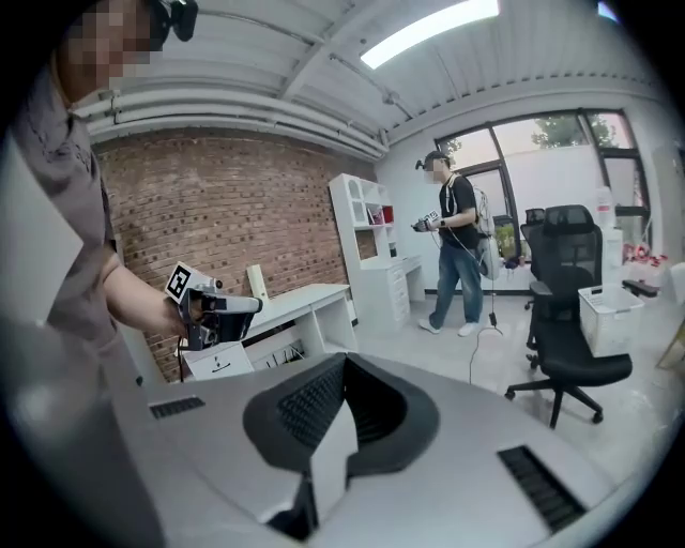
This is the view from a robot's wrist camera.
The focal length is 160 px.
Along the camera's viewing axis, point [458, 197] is 1.04 meters out.
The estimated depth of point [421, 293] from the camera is 2.40 meters.
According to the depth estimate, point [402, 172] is 2.45 meters from the camera.
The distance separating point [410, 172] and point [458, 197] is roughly 1.75 meters.
